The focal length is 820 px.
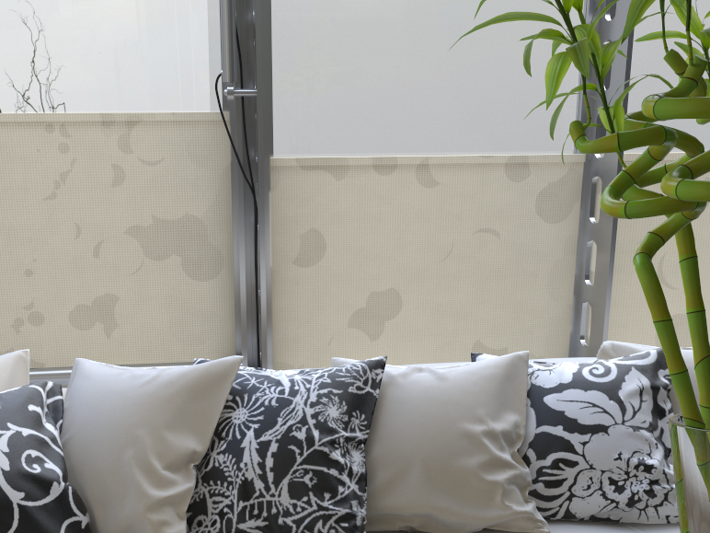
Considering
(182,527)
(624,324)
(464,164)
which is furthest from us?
(624,324)

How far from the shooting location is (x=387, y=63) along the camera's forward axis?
11.8 ft

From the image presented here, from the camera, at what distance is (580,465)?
2194 mm

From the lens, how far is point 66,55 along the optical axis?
3.38m

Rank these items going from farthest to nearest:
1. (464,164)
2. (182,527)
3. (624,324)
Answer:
(624,324) > (464,164) > (182,527)

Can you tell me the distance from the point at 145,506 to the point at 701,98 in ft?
5.45

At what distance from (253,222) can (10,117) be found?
3.60 ft

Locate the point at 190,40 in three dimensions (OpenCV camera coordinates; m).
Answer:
(-0.70, -0.96, 3.44)

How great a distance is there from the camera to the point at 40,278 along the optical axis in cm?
351

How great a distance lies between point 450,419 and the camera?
219 cm

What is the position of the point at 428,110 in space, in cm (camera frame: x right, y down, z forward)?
(33, -70, 366)

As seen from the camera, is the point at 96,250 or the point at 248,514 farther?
the point at 96,250

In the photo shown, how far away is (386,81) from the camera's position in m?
3.61

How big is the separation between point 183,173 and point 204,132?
20cm

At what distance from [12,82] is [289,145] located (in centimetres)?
119

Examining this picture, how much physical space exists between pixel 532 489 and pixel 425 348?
168 cm

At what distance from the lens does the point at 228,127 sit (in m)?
3.48

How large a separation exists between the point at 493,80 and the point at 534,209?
2.02 ft

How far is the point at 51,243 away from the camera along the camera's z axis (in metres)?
3.48

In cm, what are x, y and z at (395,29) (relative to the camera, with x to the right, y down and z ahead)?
(18, -103, 356)

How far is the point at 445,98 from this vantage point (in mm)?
3664

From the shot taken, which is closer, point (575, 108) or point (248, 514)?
point (248, 514)
